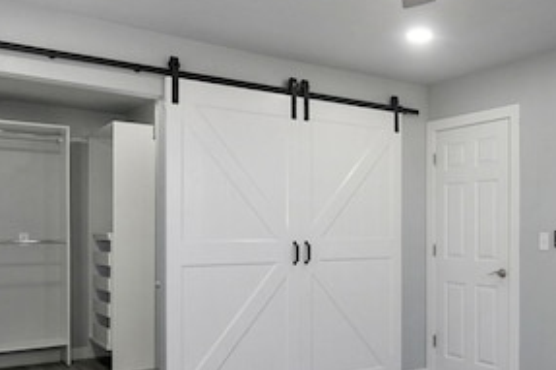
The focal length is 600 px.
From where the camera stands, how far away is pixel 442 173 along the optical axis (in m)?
5.08

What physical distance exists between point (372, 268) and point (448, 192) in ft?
3.08

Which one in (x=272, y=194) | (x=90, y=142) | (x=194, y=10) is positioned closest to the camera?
(x=194, y=10)

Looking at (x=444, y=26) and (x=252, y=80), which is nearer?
(x=444, y=26)

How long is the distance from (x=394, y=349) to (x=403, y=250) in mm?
846

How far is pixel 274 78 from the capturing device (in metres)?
4.59

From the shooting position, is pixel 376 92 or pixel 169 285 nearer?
pixel 169 285

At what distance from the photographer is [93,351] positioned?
6.59 m

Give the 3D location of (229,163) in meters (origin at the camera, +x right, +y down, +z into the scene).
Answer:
(-0.31, -0.14, 4.31)

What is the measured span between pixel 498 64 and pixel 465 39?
2.27 ft

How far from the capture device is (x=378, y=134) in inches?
195

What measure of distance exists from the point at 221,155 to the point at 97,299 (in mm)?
2938

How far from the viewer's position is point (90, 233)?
6.66 meters

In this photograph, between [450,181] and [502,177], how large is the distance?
573 millimetres

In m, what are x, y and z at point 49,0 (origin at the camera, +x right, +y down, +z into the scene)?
(-1.25, -1.02, 3.74)

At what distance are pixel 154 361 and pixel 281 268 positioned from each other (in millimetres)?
2232

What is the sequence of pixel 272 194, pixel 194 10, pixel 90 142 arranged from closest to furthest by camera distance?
pixel 194 10, pixel 272 194, pixel 90 142

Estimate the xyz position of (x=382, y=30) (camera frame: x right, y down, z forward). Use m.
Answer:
(0.69, -1.00, 3.89)

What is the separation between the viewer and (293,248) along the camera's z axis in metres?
4.50

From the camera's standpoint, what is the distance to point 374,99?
16.5ft

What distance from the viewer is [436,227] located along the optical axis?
200 inches

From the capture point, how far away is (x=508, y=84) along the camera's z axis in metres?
4.47

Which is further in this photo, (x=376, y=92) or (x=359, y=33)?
(x=376, y=92)
